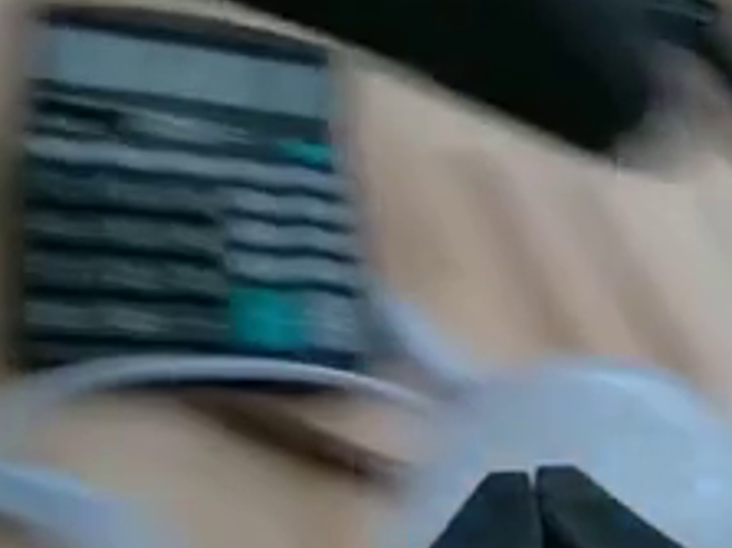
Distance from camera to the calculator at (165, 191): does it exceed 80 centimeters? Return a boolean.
false

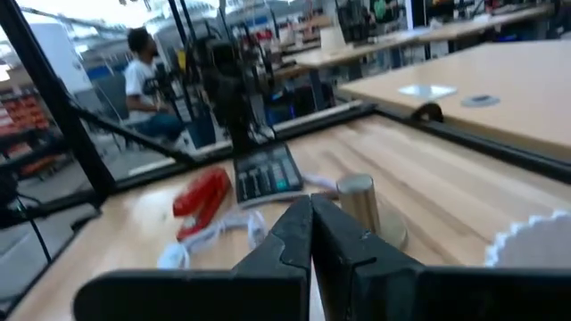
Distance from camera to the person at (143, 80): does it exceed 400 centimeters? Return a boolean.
false

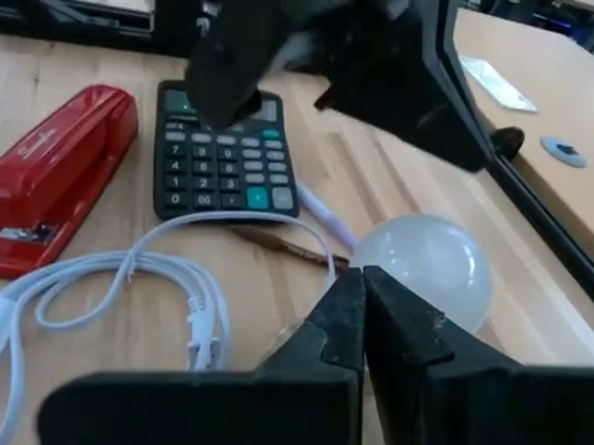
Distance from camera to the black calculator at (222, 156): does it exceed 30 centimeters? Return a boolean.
true

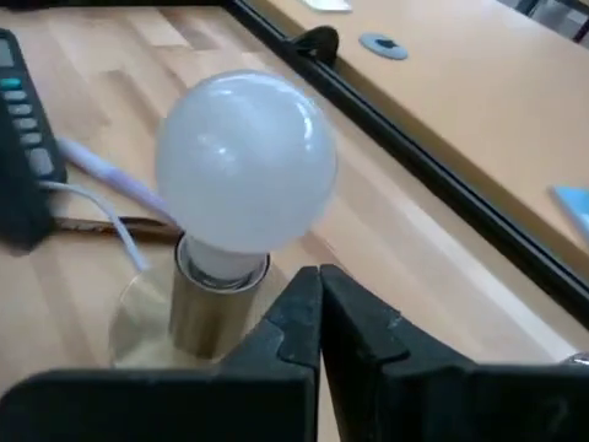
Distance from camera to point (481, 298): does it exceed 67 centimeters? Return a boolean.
false

